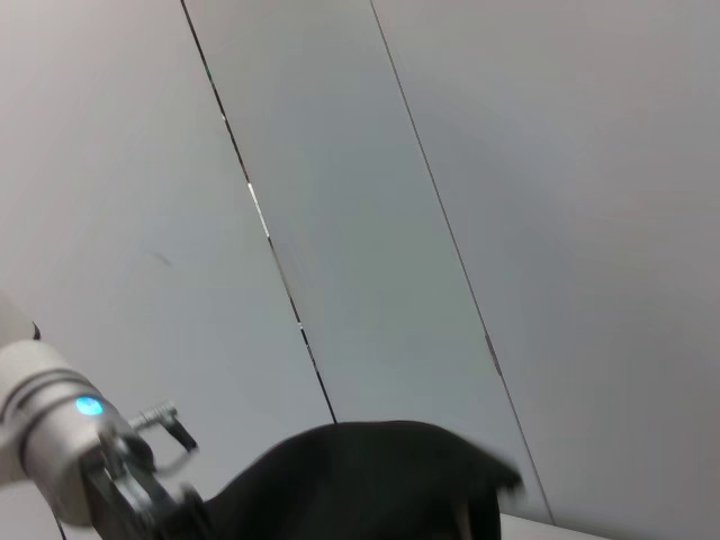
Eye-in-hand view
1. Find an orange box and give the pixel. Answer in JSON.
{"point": null}
2. Locate a pale panelled wall with one point. Answer in JSON.
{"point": [450, 225]}
3. how far away is the spot at (653, 266) from the camera in this shot
[mm] Answer in JSON.
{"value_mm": 553}
